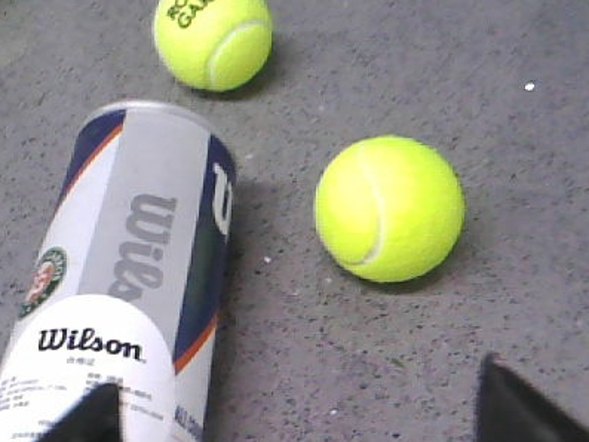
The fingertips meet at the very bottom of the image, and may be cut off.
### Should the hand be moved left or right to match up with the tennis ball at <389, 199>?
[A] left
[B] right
[B] right

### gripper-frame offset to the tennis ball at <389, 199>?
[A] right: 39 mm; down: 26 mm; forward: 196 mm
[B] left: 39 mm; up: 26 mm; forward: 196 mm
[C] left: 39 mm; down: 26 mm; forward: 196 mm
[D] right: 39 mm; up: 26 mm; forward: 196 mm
[A] right: 39 mm; down: 26 mm; forward: 196 mm

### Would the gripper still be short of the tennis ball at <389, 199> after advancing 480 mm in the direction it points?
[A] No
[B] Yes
[A] No

